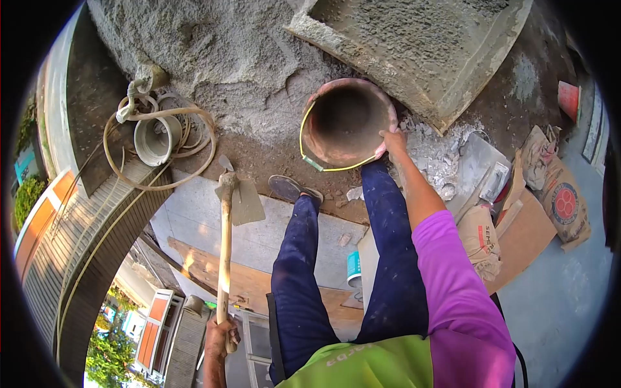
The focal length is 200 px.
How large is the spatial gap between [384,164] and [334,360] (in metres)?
0.69

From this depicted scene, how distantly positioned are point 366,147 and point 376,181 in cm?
12.2

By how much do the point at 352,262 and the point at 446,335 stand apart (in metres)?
1.07

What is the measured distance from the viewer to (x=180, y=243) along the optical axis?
1427 mm

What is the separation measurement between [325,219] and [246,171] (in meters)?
0.49

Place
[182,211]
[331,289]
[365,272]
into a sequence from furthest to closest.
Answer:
[331,289] > [182,211] > [365,272]

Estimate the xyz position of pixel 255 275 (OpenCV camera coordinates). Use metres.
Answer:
(-0.522, 0.641, 1.583)

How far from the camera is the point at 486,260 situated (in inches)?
22.38

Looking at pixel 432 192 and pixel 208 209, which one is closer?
pixel 432 192

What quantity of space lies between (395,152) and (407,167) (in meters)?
0.06

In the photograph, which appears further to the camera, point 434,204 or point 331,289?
point 331,289

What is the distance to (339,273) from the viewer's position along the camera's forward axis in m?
1.41

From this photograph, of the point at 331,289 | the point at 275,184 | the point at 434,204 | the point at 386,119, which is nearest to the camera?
the point at 434,204

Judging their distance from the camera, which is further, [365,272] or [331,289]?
[331,289]

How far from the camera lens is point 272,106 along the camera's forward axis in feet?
2.32

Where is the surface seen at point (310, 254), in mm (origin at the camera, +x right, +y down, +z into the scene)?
(-19, 180, 669)

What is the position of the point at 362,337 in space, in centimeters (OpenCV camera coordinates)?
(12.9, 37.5, 44.7)

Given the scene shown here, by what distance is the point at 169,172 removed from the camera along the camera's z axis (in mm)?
946

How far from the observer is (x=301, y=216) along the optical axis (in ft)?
2.68

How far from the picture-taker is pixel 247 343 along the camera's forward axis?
6.222ft

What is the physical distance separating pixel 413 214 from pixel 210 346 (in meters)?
0.56

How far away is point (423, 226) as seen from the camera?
35.7 centimetres

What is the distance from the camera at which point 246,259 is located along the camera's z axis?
4.682 ft
